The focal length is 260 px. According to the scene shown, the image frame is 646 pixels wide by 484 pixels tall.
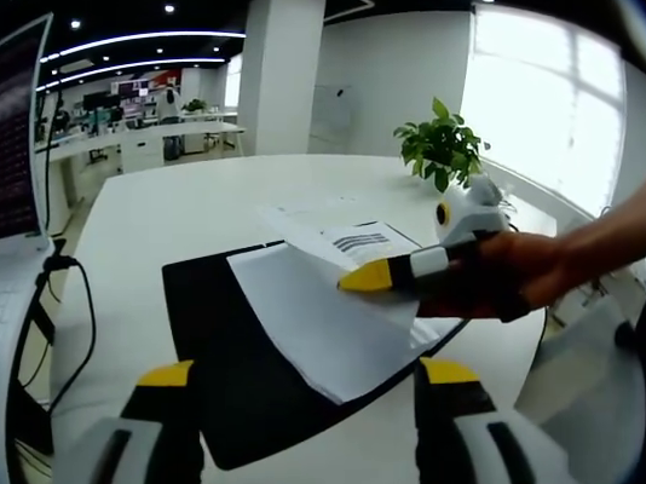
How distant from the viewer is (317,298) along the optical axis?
34.9 centimetres

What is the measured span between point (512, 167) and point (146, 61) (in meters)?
7.71

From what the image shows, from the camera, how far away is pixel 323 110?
3.40 metres

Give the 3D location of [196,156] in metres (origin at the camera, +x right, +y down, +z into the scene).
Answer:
(-2.288, -1.584, 4.077)

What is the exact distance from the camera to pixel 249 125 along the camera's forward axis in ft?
8.87

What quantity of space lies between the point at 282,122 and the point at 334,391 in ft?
9.87

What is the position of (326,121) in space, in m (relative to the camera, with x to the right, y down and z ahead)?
(0.063, -1.758, 3.439)

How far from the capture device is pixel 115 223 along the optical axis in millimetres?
444

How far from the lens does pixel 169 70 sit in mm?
4963

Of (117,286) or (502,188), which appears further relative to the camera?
(502,188)

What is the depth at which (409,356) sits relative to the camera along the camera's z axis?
0.27m

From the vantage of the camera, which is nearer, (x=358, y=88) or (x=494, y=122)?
(x=494, y=122)

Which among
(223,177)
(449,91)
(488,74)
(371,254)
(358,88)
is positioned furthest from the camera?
(358,88)

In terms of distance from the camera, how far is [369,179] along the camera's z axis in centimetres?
96.7

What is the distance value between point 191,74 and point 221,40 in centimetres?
156.9

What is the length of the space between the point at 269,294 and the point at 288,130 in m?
2.91

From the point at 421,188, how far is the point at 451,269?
893mm

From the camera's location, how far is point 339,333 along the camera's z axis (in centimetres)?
29.7

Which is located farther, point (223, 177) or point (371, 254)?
point (223, 177)

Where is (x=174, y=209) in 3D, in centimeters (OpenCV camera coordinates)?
(-35.4, -8.0, 53.6)

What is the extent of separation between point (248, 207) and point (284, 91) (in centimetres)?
257.9

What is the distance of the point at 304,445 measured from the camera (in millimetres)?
176

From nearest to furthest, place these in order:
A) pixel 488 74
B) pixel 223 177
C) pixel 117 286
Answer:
pixel 117 286, pixel 223 177, pixel 488 74
